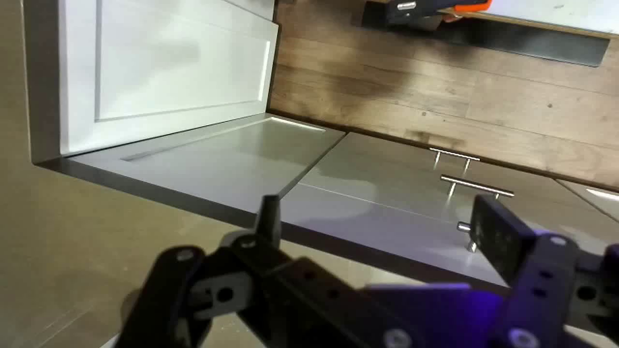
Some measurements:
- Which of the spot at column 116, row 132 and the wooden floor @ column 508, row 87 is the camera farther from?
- The wooden floor @ column 508, row 87
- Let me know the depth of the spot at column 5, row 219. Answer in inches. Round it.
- Roughly 18 in
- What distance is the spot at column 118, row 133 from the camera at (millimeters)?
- Roughly 574 mm
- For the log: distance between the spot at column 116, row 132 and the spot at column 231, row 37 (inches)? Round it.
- Roughly 17 in
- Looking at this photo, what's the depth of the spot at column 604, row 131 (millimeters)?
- Roughly 1089 mm
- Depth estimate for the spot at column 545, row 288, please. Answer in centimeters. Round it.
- Roughly 9 cm
